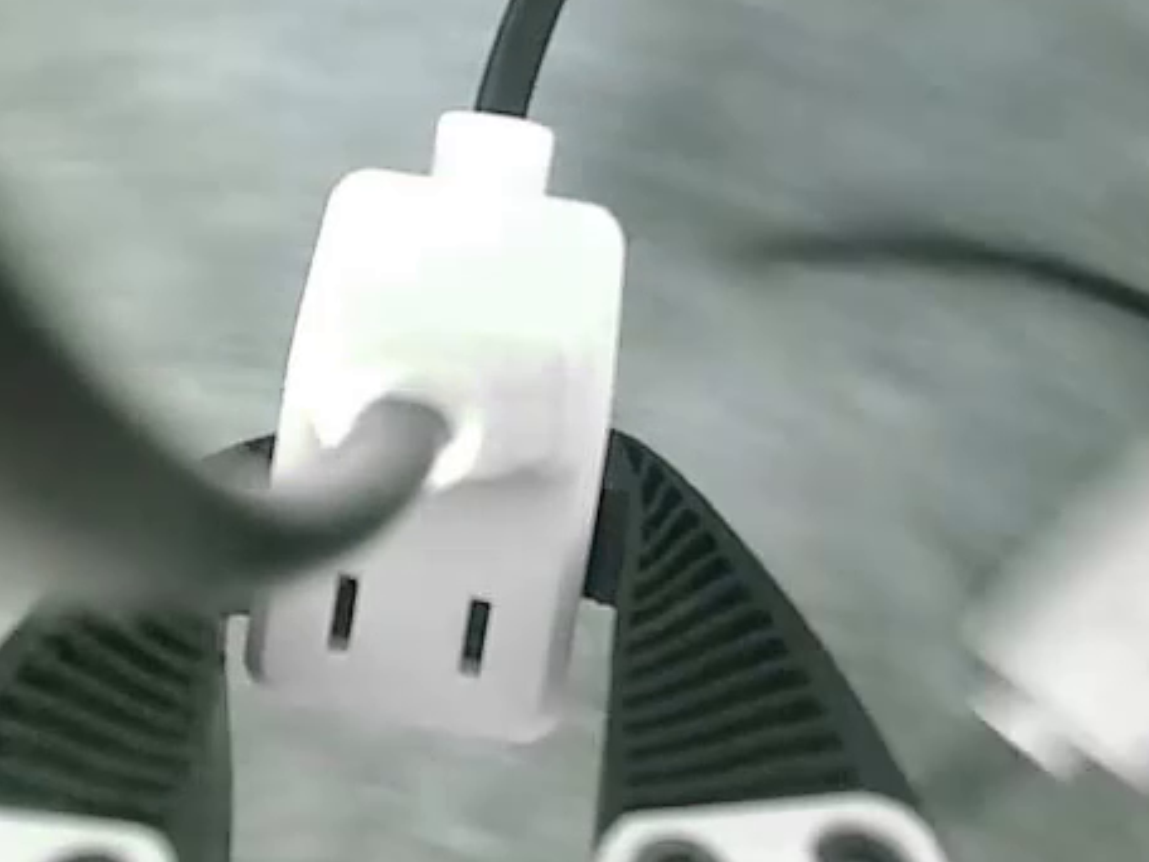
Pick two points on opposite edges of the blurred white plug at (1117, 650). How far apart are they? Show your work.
Real size ≈ 5.2 cm
Edges: (1117, 459), (1117, 777)
Size in pixels = 777 - 459 = 318 px
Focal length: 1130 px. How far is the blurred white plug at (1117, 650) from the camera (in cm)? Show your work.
Depth = focal length · real size / size in pixels = 1130 · 5.2 / 318 = 18.5 cm
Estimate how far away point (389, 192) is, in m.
0.112
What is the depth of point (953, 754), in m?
0.205
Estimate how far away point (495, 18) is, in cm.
18.8
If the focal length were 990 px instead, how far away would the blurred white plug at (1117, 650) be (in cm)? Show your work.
Depth = focal length · real size / size in pixels = 990 · 5.2 / 318 = 16.2 cm
